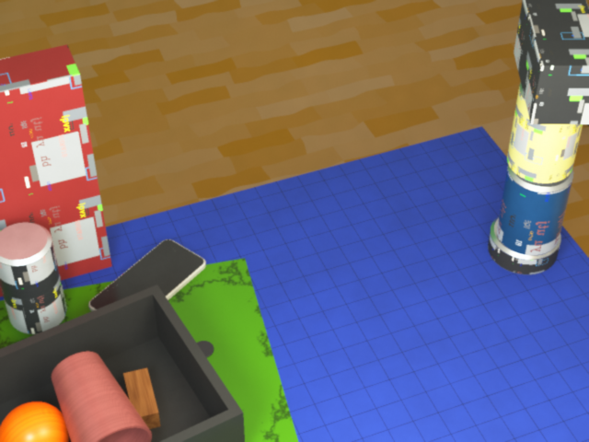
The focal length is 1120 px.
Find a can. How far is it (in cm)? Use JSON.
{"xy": [532, 214], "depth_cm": 127.8}
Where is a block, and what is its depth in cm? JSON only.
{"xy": [143, 396], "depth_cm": 119.1}
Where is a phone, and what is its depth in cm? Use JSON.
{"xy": [154, 270], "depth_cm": 134.8}
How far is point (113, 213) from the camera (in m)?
2.583
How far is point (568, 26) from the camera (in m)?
1.155
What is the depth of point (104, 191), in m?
2.636
